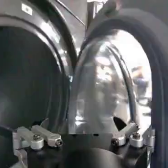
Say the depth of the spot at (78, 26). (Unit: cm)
approximately 59.7 cm
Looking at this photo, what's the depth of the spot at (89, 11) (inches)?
approximately 29.7 in
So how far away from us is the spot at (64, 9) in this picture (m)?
approximately 0.510 m
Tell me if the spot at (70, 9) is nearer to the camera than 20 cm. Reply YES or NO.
NO
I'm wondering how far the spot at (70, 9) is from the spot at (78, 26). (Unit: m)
approximately 0.072 m
